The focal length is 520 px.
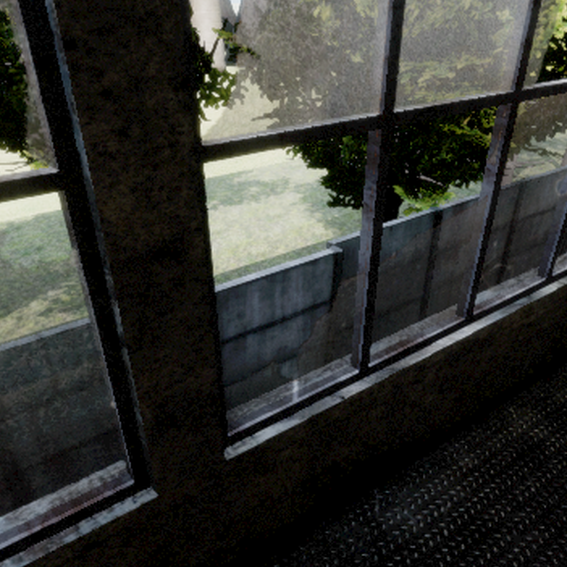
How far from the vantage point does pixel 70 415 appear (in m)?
7.01

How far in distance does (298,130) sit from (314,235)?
726 inches

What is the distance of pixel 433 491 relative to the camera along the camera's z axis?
10.6ft

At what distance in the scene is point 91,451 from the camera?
7410 millimetres

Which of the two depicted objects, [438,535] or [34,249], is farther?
[34,249]

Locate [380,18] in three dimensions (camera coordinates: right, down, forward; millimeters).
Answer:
(362, -982, 2172)

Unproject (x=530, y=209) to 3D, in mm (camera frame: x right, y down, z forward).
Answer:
(5855, -1643, 13016)

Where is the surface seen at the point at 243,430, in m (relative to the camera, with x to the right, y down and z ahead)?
(-0.20, 0.71, 2.38)

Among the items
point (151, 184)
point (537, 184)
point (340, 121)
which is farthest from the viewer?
point (537, 184)

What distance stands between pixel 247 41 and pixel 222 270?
6615 mm

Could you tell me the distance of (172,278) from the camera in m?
1.79

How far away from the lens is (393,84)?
2.25m

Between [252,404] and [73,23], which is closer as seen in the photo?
[73,23]

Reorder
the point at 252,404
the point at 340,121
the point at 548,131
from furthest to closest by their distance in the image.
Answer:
the point at 548,131, the point at 252,404, the point at 340,121

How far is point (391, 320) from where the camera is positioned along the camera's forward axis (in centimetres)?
1109

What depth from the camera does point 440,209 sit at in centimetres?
1077

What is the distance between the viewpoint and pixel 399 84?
10889 millimetres

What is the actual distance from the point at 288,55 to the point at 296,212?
399 inches

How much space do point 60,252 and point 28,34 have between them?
1937 cm

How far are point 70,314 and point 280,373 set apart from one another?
8.34m

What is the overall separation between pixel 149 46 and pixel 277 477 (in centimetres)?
197

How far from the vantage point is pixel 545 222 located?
13.7m

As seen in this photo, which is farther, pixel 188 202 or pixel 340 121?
pixel 340 121
